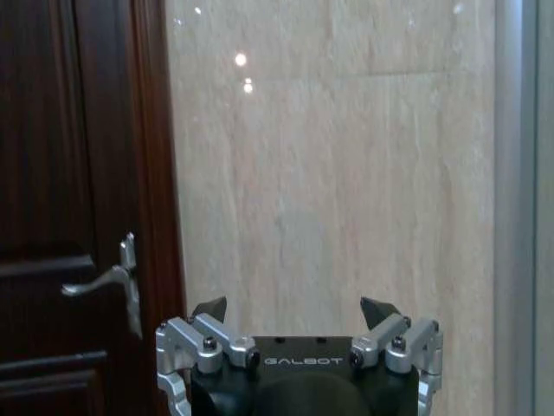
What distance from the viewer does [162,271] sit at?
1.352ft

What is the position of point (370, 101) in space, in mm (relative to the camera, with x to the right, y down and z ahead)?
(140, -129, 437)

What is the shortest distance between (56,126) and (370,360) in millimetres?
607

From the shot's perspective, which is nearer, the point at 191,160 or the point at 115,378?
the point at 191,160

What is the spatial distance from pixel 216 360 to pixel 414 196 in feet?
1.360

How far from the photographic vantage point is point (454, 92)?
445 mm

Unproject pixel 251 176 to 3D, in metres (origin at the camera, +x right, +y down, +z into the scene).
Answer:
(-0.045, -0.041, 0.432)

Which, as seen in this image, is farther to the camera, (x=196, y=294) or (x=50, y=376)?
(x=50, y=376)

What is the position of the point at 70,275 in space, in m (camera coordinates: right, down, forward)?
(-0.396, 0.090, 0.518)

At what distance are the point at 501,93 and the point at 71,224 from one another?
763 mm

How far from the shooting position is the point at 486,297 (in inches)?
18.54

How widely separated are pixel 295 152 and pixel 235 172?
0.095 metres

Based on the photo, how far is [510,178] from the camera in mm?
440

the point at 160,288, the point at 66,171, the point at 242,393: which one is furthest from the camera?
the point at 66,171

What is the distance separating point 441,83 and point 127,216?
57.1 centimetres

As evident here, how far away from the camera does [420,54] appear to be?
437 millimetres

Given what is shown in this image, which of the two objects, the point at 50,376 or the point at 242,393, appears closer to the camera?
the point at 242,393

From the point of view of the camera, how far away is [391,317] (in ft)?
0.499

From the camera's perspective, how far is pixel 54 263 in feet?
1.691

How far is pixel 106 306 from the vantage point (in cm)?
52.5

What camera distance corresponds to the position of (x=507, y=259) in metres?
0.450

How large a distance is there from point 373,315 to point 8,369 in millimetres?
696

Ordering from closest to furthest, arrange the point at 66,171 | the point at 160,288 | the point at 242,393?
the point at 242,393 → the point at 160,288 → the point at 66,171
